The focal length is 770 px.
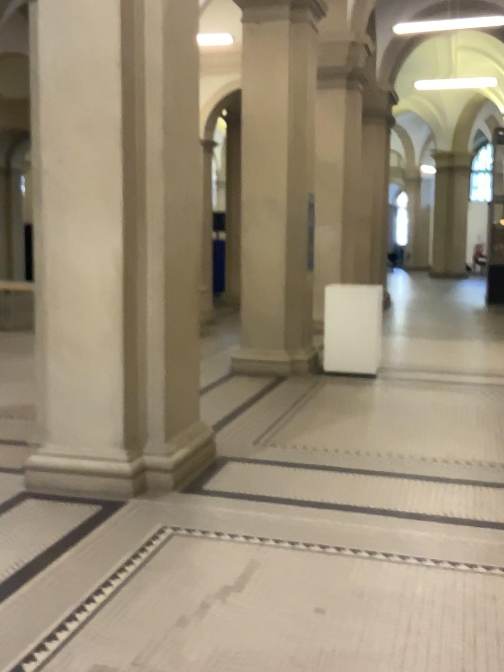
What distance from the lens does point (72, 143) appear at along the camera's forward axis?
14.9 ft

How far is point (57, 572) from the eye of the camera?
3.65m

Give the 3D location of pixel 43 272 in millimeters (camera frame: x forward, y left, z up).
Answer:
(4749, 1284, 393)

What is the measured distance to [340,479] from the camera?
4.98 meters

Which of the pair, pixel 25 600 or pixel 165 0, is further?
pixel 165 0

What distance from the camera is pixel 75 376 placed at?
476 cm

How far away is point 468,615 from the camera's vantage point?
327 cm

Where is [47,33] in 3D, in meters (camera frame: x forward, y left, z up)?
(4.48, 1.21, 1.79)

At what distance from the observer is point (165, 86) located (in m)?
4.57

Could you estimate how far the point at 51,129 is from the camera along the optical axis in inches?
180

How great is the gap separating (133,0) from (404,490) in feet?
11.1

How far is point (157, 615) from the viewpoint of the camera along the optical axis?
10.7 ft

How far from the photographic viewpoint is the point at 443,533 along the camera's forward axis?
4157 millimetres

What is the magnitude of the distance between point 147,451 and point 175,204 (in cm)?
153

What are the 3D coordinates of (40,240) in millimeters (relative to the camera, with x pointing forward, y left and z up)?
(4719, 1301, 588)

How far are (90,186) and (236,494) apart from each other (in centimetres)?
205

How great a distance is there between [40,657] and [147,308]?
2251 millimetres

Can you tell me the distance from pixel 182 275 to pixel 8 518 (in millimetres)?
1709

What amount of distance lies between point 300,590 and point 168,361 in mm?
1805
